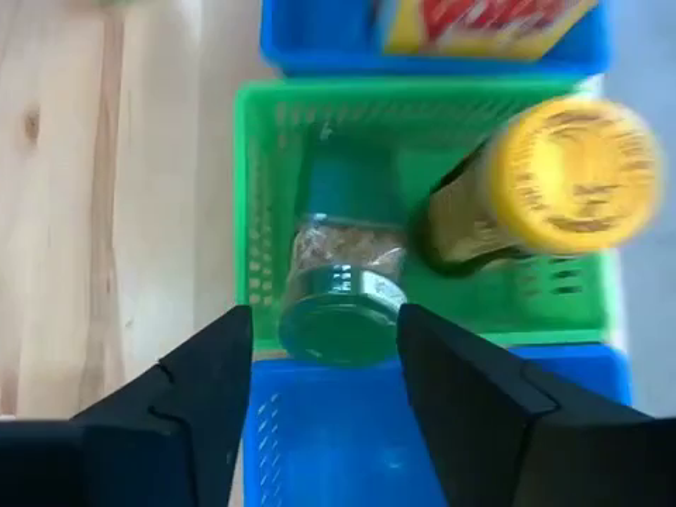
From the wrist camera, does the yellow cap show up left or right of the gripper?
A. right
B. left
Answer:
A
Straight-line distance, gripper fingertips to the teal lid?
A. 19 cm
B. 9 cm
C. 4 cm
Answer:
C
How far ahead along the tool axis is the yellow cap from the TCP?
A. 6 cm
B. 4 cm
Answer:
B
